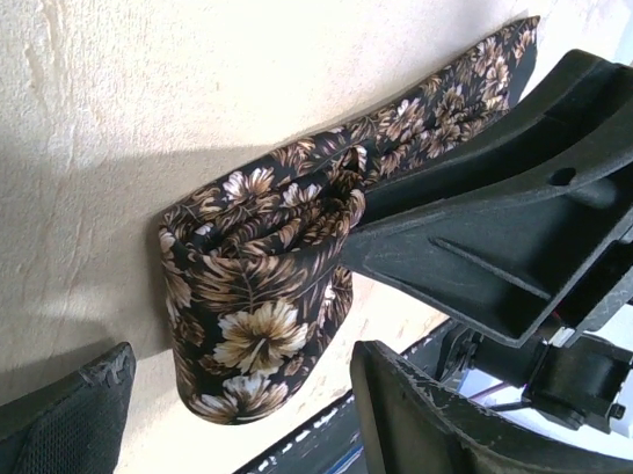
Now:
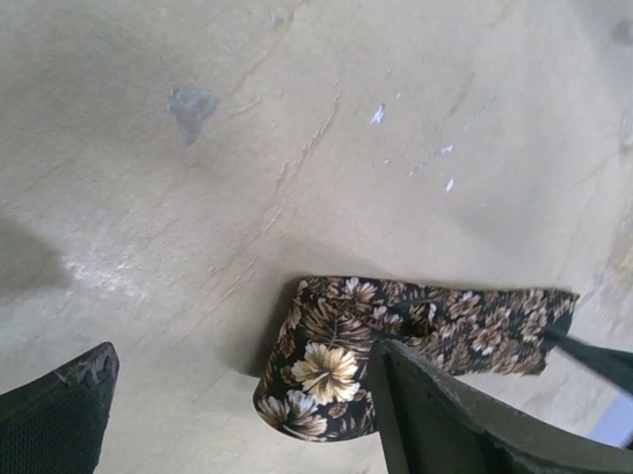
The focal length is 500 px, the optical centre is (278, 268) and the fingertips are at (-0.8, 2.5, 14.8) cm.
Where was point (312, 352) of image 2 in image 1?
[231, 327]
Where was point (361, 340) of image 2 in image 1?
[287, 279]
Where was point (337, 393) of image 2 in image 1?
[286, 350]
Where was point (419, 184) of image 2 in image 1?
out of view
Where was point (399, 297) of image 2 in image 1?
[309, 159]
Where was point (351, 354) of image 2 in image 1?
[283, 301]
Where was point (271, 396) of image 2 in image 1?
[205, 395]
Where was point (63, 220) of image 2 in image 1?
out of view
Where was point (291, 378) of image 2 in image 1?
[219, 367]
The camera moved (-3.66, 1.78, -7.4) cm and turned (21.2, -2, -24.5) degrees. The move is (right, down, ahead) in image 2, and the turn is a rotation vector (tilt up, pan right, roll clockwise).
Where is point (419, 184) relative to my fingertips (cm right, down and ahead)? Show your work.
In image 1: out of view, so can't triangulate
Depth ≈ 24.2 cm
Right of the camera = (x - centre x) · depth / focal length = (419 - 278) · 24.2 / 500 = 6.8 cm
Down from the camera = (y - centre y) · depth / focal length = (184 - 268) · 24.2 / 500 = -4.1 cm
From the fingertips = (right, down, depth) - fingertips = (6.8, -4.1, 24.2) - (-0.8, 2.5, 14.8) = (7.6, -6.6, 9.4) cm
Would the fingertips close on that exact spot? no
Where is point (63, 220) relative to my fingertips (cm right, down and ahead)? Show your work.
In image 1: out of view, so can't triangulate
Depth ≈ 15.2 cm
Right of the camera = (x - centre x) · depth / focal length = (63 - 278) · 15.2 / 500 = -6.5 cm
Down from the camera = (y - centre y) · depth / focal length = (220 - 268) · 15.2 / 500 = -1.5 cm
From the fingertips = (right, down, depth) - fingertips = (-6.5, -1.5, 15.2) - (-0.8, 2.5, 14.8) = (-5.7, -4.0, 0.4) cm
Would the fingertips close on that exact spot? no
